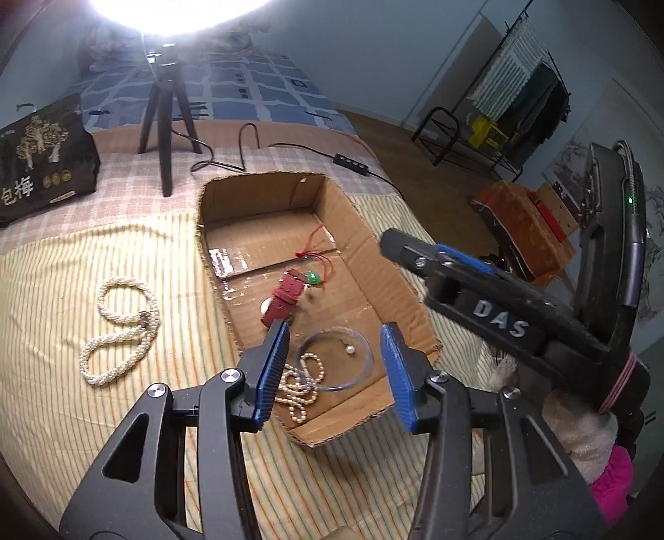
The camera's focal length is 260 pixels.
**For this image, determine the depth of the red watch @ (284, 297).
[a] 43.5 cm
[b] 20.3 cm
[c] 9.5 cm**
b

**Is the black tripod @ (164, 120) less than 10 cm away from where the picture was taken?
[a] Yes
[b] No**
b

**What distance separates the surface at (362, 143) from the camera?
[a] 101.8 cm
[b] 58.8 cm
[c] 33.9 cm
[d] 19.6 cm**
b

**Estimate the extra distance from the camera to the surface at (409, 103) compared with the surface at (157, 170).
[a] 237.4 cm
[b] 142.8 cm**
b

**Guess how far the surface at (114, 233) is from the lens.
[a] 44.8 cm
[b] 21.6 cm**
b

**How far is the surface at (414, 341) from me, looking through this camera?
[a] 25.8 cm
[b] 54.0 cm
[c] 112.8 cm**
a

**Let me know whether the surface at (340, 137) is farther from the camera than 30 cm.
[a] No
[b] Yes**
b

